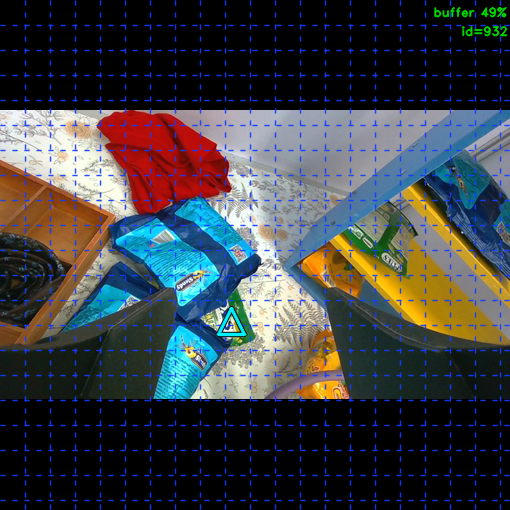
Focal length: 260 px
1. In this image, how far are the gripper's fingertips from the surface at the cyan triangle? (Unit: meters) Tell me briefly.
Something like 0.282 meters.
